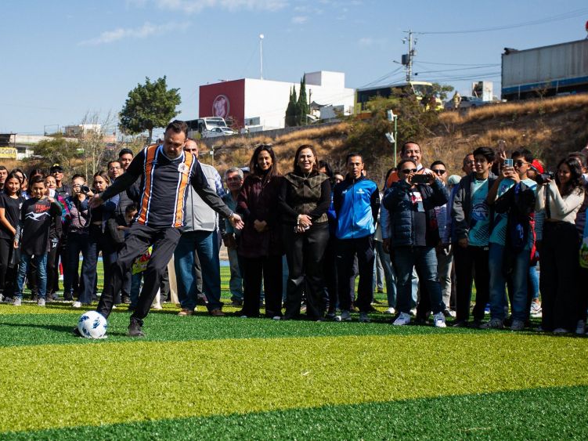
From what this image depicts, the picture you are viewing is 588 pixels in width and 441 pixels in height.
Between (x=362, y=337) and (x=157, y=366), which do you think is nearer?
(x=157, y=366)

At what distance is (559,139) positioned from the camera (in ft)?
156

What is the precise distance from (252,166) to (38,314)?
3381mm

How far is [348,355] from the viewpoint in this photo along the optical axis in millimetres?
7011

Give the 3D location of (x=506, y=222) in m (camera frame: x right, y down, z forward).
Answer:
(2.54, 0.03, 9.50)

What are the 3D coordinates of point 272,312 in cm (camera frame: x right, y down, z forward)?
(-28, 122, 1050)

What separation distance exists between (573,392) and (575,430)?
1085 millimetres

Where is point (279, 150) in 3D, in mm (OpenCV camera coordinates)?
(-1183, -5525, 62864)

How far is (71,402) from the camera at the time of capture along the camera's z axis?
16.1ft

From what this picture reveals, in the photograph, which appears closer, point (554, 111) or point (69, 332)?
point (69, 332)

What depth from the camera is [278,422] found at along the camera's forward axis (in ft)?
15.2

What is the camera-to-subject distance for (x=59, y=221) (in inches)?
498

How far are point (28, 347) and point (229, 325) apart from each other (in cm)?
282

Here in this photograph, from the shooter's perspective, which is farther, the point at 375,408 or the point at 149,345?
the point at 149,345

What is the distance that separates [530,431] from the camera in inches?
182

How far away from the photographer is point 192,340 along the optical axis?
25.6 ft

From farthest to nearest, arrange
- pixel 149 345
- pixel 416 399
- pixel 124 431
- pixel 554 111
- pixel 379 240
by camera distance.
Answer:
1. pixel 554 111
2. pixel 379 240
3. pixel 149 345
4. pixel 416 399
5. pixel 124 431

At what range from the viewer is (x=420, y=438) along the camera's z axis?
4421 millimetres

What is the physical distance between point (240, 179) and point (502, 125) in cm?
4203

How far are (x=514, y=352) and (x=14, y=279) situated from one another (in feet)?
26.7

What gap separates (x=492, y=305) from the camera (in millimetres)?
9603

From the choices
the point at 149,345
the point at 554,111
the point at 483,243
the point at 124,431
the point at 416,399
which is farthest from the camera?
the point at 554,111

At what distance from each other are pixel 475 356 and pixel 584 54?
42698 mm
